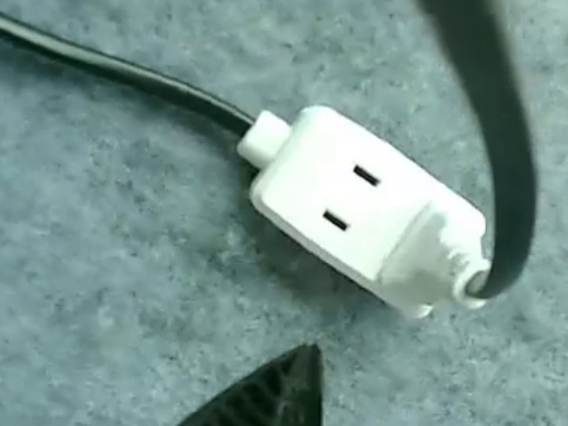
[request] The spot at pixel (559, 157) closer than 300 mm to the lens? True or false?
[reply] true
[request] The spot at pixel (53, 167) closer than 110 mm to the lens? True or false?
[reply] false
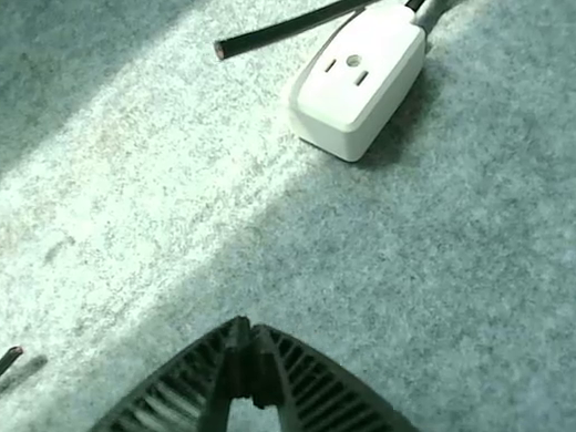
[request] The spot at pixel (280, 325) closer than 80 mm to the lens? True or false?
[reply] false
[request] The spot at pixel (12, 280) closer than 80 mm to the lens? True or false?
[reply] false
